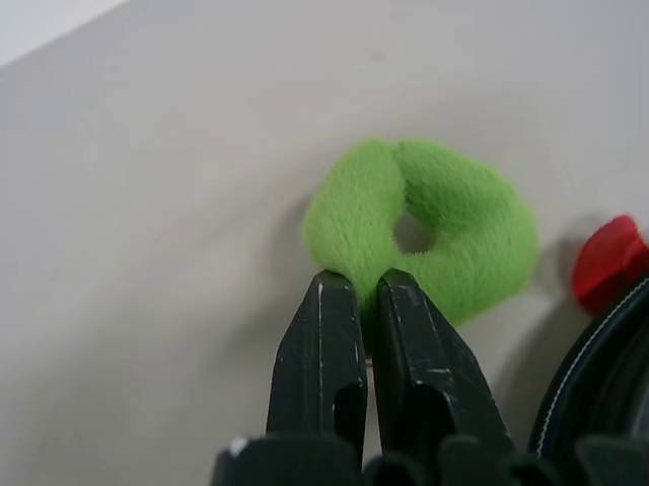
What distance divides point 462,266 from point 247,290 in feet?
0.216

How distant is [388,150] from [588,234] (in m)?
0.068

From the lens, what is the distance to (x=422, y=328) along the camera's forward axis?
70 mm

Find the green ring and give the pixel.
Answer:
(427, 228)

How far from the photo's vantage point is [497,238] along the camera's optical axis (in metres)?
0.102

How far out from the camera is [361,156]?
10.8 centimetres

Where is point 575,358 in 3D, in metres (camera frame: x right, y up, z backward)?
(0.065, -0.030, -0.102)

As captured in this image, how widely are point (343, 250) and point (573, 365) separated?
0.067 meters

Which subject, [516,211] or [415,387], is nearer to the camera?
[415,387]

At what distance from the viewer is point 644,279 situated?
103mm

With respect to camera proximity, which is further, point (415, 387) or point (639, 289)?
point (639, 289)

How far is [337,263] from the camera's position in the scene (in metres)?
0.089

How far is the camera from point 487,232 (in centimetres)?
10.3

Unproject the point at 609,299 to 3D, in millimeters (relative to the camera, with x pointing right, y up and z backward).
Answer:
(78, -15, -108)

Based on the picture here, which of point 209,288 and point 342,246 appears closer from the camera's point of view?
point 342,246

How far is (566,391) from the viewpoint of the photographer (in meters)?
0.099

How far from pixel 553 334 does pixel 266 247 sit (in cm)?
9.0

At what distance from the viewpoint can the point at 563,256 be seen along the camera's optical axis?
119 mm
